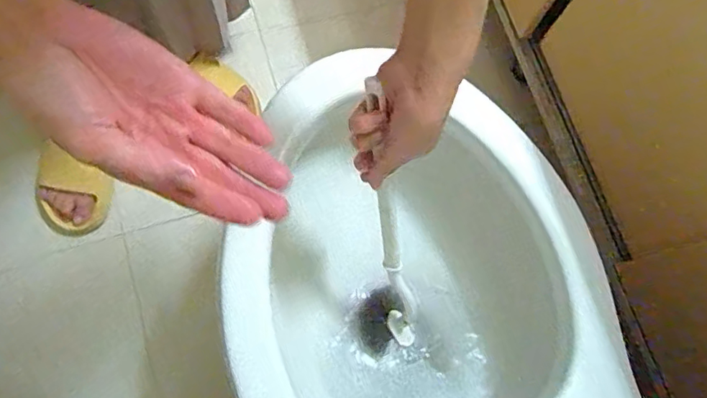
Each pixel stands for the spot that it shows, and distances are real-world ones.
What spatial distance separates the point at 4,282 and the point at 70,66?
0.780 metres

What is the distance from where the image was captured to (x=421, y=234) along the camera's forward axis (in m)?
0.680

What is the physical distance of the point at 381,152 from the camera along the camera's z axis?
1.450ft

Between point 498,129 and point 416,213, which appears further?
point 416,213

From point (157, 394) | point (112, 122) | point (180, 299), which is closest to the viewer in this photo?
point (112, 122)

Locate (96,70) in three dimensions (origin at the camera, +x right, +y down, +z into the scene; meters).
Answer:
(-0.124, -0.062, 0.261)

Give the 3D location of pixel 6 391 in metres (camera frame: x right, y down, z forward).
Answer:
(-0.537, 0.297, 0.834)

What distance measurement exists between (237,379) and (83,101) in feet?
0.966

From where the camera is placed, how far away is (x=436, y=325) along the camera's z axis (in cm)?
65.8

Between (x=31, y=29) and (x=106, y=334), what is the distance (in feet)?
2.389

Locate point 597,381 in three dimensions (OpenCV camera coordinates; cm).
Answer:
(21.7, 16.2, 48.0)

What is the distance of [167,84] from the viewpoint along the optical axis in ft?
0.937

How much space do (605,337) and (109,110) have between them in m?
0.456

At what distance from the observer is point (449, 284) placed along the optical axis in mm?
670

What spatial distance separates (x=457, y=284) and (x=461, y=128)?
21.3 centimetres

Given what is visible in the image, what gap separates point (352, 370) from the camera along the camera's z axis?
0.632m

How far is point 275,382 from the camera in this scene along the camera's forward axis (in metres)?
0.477

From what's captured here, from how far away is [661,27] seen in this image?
2.303 ft

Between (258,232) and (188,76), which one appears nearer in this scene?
(188,76)

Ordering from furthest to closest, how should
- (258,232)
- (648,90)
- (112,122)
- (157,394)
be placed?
(157,394) > (648,90) > (258,232) > (112,122)

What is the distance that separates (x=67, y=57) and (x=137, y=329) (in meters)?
0.675

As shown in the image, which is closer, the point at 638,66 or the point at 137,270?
the point at 638,66

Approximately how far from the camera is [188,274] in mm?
922
